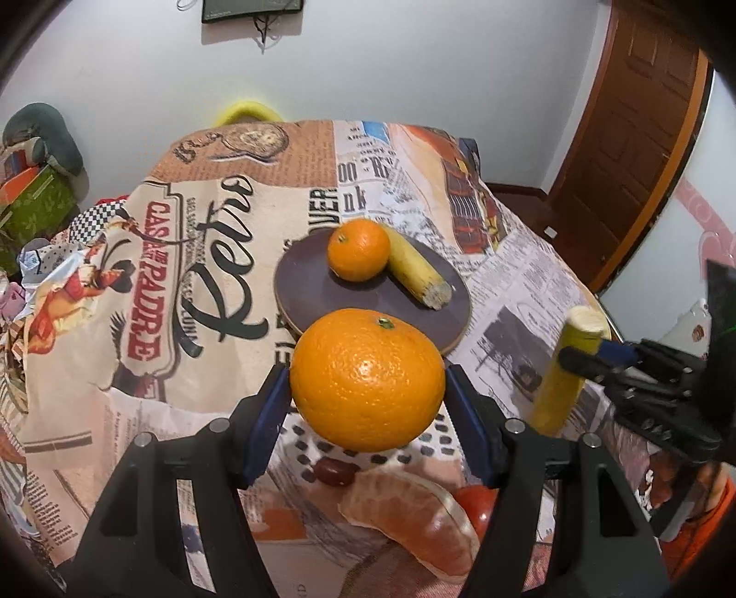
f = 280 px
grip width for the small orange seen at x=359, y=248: 62 mm
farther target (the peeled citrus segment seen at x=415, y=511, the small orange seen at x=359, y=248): the small orange
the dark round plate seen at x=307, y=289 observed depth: 263 mm
